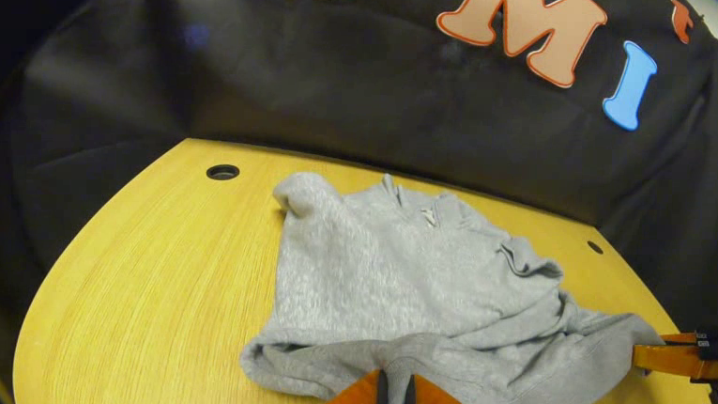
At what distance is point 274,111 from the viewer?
494mm

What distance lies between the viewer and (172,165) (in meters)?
0.427

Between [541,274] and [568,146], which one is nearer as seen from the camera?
[541,274]

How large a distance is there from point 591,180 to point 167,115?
949 mm

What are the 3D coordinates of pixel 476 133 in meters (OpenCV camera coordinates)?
(0.215, -0.155, 0.530)

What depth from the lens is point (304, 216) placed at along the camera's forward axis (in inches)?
11.74

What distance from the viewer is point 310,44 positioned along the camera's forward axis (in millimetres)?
422

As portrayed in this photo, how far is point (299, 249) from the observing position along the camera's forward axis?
0.276 meters

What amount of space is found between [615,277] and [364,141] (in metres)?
0.615

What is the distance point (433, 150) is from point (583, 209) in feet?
1.551

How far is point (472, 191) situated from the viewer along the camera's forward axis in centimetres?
60.5

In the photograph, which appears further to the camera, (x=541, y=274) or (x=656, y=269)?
(x=656, y=269)

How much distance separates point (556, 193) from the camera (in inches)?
23.94

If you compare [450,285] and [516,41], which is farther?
[516,41]

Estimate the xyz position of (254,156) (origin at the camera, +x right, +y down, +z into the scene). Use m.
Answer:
(-0.185, -0.096, 0.510)

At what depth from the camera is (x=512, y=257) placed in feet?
1.176

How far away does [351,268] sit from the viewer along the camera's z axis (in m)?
0.247

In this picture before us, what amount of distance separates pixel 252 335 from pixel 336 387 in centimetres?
9.5

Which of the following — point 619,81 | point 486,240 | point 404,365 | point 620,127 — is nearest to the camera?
point 404,365

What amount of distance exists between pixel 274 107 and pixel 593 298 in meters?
0.658

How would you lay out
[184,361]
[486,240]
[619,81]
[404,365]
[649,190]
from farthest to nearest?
[649,190], [619,81], [486,240], [184,361], [404,365]

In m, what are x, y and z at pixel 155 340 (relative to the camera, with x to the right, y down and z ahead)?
(-0.170, 0.112, 0.176)

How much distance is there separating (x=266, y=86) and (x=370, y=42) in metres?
0.186
